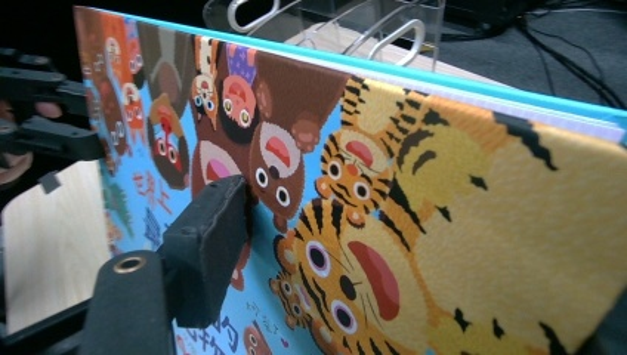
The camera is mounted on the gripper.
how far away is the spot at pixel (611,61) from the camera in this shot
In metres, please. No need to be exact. approximately 1.29 metres
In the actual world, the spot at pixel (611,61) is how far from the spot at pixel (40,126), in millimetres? approximately 1804 millimetres
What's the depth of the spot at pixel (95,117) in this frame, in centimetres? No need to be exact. approximately 22 centimetres
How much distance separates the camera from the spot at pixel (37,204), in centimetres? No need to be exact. approximately 43 centimetres
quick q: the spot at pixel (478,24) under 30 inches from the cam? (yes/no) no
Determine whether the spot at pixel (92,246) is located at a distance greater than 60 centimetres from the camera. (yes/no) no
